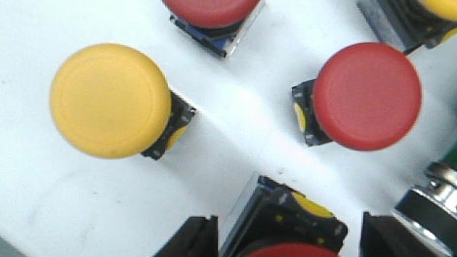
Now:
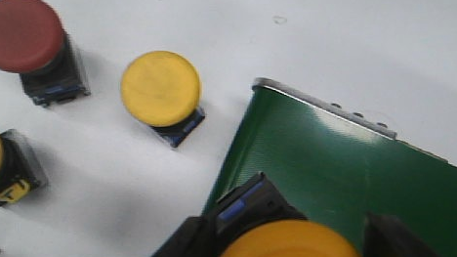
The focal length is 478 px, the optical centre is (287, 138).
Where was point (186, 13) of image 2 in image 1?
out of view
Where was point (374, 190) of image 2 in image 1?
out of view
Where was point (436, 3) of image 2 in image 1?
out of view
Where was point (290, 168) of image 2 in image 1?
out of view
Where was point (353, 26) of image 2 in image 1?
out of view
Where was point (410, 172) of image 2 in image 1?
out of view
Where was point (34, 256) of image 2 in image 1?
[295, 22]
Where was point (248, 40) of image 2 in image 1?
out of view
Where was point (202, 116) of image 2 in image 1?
out of view
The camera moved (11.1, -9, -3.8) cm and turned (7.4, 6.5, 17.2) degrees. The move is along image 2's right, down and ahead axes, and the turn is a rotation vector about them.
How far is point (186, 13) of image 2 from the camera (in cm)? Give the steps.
Match in image 1: out of view, so can't triangulate
Estimated depth ≈ 32.2 cm
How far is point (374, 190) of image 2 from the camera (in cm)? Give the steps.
Match in image 1: out of view, so can't triangulate
Estimated depth ≈ 24.9 cm
